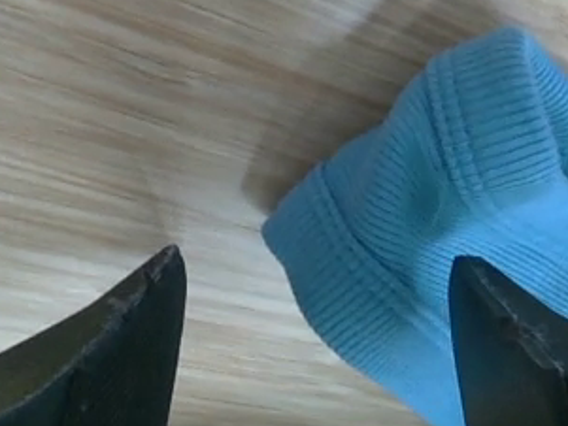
How far does point (148, 76) lie from the point of view of this shot?
[A] 141 mm
[B] 98 mm
[C] 202 mm

A

Which one's further back, point (167, 317) or point (59, 376)?
[A] point (59, 376)
[B] point (167, 317)

B

What's the distance to point (193, 291) from the camera position?
[A] 167 mm
[B] 113 mm

A

Estimate, in the real 3D scene, the distance from point (214, 393) to point (167, 317).
[A] 28 mm
[B] 7 mm
[C] 14 mm
[D] 57 mm

D

What's the z-distance of point (178, 219) from the camera?
[A] 157 mm
[B] 335 mm

A

How far does the camera sit from point (510, 131)?
[A] 134 mm
[B] 53 mm
[C] 34 mm
[D] 85 mm

A

What's the camera's distance to point (214, 393)?
[A] 342 mm
[B] 643 mm
[C] 183 mm

C

